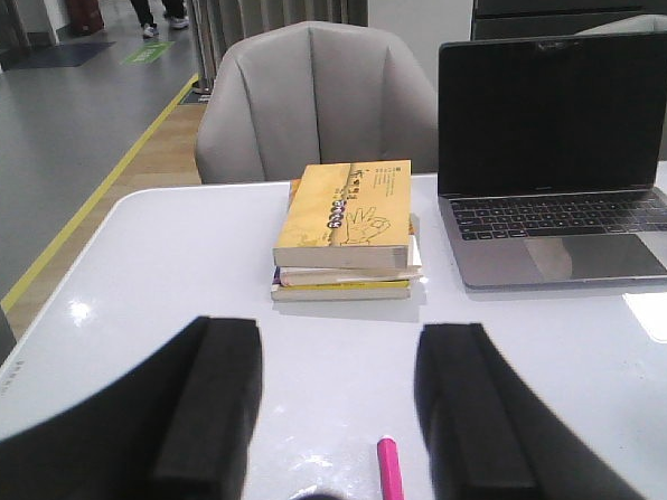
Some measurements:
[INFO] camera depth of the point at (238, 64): 1.042 metres
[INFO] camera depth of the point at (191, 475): 0.075 metres
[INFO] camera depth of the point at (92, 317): 0.609 metres
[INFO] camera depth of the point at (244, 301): 0.618 metres
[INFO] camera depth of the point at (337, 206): 0.653 metres
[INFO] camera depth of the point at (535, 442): 0.077 metres
